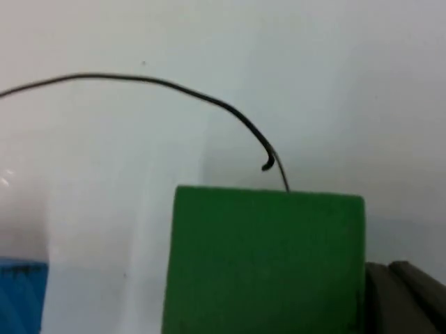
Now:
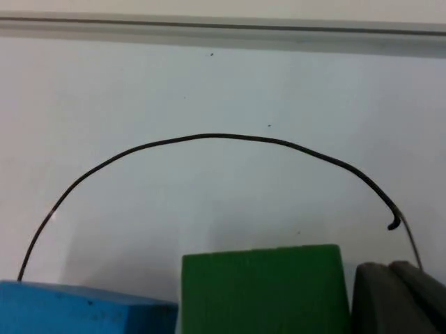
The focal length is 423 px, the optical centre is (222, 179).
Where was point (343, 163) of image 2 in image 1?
[218, 102]
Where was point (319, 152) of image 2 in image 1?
[194, 91]
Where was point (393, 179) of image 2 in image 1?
[268, 117]
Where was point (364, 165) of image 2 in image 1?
[239, 103]
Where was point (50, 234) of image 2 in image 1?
out of view
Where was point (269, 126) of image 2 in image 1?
[143, 63]
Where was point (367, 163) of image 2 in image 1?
[243, 100]
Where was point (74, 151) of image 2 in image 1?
out of view
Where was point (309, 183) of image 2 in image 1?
[183, 125]
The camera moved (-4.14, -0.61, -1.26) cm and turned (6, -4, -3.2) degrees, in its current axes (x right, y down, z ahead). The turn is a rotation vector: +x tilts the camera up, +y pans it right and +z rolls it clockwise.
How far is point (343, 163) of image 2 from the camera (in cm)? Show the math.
Same point in image 1: (218, 102)
Lens distortion: small
With the camera's turn undone = (218, 102) rotated by (-6, 4, 3.2) degrees = (250, 148)
Parallax in x = 250 - 343 = -93 px
Pixels from centre = 250 - 222 = 28 px
Depth = (focal length × move right - pixels from centre × move ahead) / parallax = (423 × (-4.14) - 28 × (-1.26)) / (-93) = (-1751.22 - (-35.28)) / (-93) = -1715.94 / (-93) = 18.5 cm
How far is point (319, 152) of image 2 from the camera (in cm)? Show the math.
Same point in image 1: (194, 91)
Lens distortion: small
With the camera's turn undone = (194, 91) rotated by (-6, 4, 3.2) degrees = (227, 136)
Parallax in x = 227 - 319 = -92 px
Pixels from centre = 227 - 222 = 5 px
Depth = (focal length × move right - pixels from centre × move ahead) / parallax = (423 × (-4.14) - 5 × (-1.26)) / (-92) = (-1751.22 - (-6.3)) / (-92) = -1744.92 / (-92) = 19.0 cm
